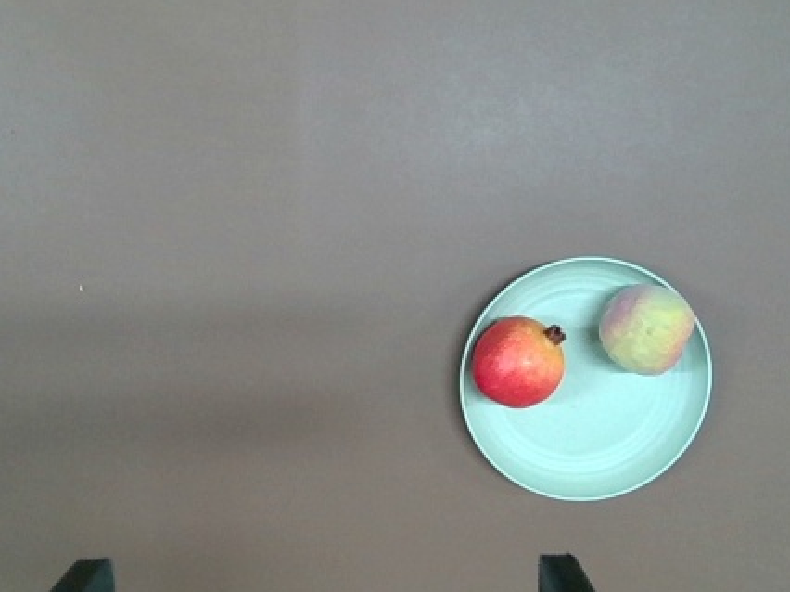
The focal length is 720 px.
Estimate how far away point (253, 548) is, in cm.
70.7
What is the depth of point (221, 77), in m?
0.640
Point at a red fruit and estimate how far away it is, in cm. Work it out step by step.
Location: (516, 364)
Edge pixels: (471, 362), (564, 362)
Apparent span = 564 - 471 = 93 px
Physical span: about 7.8 cm
Distance = focal length * physical span / apparent span = 720 * 7.8 / 93 = 60.4 cm
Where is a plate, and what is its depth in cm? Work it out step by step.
Location: (612, 429)
Edge pixels: (460, 379), (711, 379)
Apparent span = 711 - 460 = 251 px
Physical span: about 22.5 cm
Distance = focal length * physical span / apparent span = 720 * 22.5 / 251 = 64.5 cm
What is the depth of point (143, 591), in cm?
71.8
